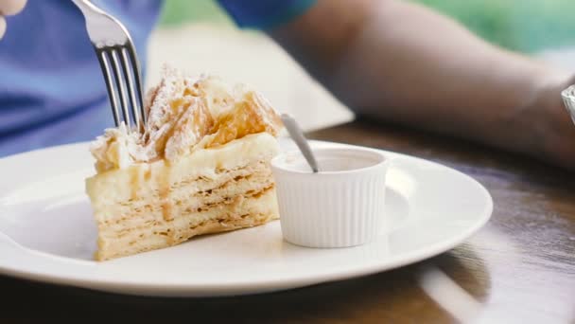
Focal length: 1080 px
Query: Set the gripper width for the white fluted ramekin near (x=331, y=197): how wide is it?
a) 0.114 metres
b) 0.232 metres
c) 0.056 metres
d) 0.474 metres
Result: c
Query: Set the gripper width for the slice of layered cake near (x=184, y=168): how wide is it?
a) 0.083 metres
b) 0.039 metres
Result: a
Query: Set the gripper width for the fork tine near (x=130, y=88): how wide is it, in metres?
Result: 0.004 metres
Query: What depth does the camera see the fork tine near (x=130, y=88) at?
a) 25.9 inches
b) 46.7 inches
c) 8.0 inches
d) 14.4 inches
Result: a
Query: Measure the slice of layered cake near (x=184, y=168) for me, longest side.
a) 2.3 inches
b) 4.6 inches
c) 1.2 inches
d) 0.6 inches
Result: b
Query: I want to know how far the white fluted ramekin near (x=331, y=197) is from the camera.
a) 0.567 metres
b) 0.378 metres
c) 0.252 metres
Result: a
